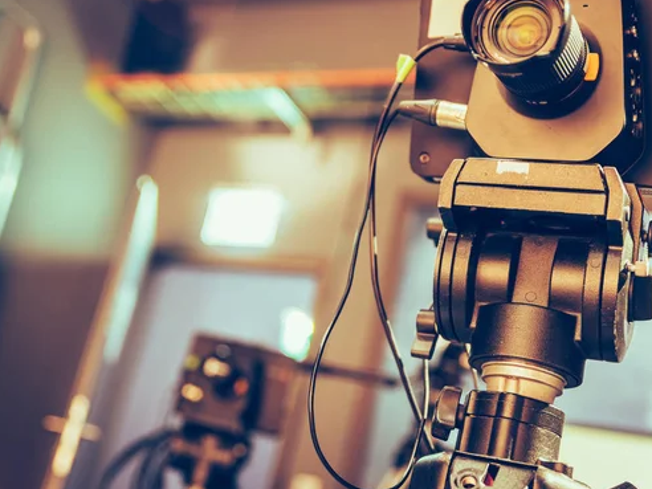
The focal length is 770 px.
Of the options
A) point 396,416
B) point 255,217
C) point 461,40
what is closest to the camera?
point 461,40

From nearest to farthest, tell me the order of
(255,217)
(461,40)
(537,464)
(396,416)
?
1. (537,464)
2. (461,40)
3. (396,416)
4. (255,217)

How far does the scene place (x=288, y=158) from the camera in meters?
3.44

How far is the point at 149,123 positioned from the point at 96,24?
531 mm

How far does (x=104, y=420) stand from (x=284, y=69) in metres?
1.74

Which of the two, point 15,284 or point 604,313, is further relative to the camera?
point 15,284

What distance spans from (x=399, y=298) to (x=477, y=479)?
2369 millimetres

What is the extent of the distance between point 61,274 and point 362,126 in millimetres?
1445

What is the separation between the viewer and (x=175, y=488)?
324cm

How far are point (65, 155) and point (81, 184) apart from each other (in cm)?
15

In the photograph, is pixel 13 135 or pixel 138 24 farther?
pixel 138 24

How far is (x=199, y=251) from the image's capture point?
3.44 m

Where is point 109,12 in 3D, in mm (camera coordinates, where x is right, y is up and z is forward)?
(-1029, 1102, 3649)

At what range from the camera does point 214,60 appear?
12.3 feet

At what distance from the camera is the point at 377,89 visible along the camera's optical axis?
3.09 m

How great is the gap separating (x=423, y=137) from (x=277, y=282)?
2565 millimetres

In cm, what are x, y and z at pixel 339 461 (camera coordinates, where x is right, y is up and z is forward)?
(5, -79, 279)

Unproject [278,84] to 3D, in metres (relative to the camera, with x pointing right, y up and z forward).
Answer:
(-0.20, 0.67, 3.17)

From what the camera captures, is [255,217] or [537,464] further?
[255,217]

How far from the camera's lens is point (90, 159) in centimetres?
349

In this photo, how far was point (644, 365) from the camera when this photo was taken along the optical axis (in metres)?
2.46

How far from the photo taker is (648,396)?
96.1 inches

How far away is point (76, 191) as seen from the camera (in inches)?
133
